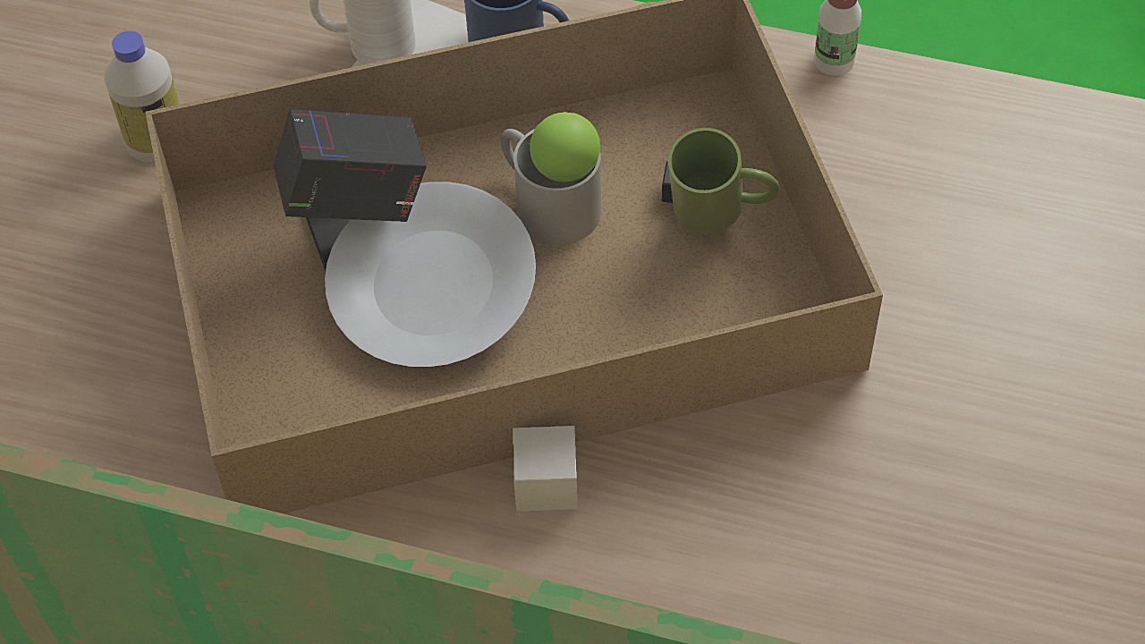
Estimate the real-world distance between the plate located at (432,277) and the block located at (545,468). Answer: 26 cm
Distance from the spot at pixel (507,182) to the bottle located at (138,90)? Answer: 37 cm
how far between the mug located at (551,206) and the spot at pixel (705,96) Answer: 25 cm
From the spot at pixel (502,445), how far is the spot at pixel (262,167)? Answer: 42 cm
the camera and the plate located at (432,277) less than 100 cm apart? Answer yes or no. Answer: no
From the viewpoint of this shot, is the spot at pixel (502,445) under 300 cm away? Answer yes or no. Answer: yes
Compare the depth of the spot at pixel (507,182) and the block located at (545,468); which is closer to the camera? Answer: the block located at (545,468)
